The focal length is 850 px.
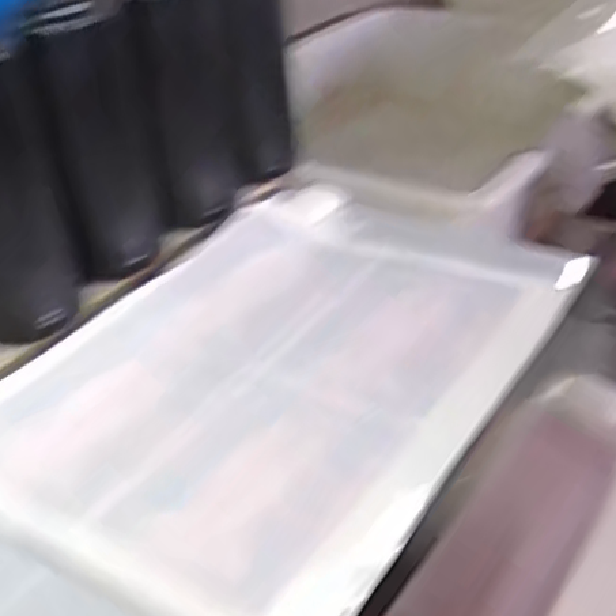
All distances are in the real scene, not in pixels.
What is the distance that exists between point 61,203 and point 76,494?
193 millimetres

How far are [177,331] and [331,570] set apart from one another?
0.647 feet

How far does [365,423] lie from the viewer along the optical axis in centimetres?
44.1

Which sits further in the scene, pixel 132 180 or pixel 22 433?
pixel 132 180

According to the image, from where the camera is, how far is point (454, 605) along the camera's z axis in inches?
20.56

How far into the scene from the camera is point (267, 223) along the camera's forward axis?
599mm

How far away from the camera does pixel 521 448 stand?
0.556 meters

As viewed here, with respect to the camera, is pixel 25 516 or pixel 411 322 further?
pixel 411 322

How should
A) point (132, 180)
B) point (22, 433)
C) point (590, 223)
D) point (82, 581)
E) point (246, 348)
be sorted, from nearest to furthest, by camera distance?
1. point (82, 581)
2. point (22, 433)
3. point (246, 348)
4. point (132, 180)
5. point (590, 223)

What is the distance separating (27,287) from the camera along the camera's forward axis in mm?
507

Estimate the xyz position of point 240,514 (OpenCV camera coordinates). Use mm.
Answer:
(-32, 98, 398)

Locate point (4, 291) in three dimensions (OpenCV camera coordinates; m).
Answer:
(-0.181, -0.010, 0.503)

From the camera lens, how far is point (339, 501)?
1.311 ft

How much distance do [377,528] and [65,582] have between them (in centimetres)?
13.9

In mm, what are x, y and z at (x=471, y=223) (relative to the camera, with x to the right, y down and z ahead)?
(113, -58, 593)

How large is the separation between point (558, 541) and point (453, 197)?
0.254m

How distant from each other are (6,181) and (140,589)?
0.251 metres

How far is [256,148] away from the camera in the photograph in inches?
26.24

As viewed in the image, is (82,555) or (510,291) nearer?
(82,555)

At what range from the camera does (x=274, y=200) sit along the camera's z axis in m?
0.636

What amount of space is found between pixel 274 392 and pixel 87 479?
0.110m

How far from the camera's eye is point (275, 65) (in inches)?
25.65

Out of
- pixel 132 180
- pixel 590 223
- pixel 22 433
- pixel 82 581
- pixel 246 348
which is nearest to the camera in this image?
pixel 82 581
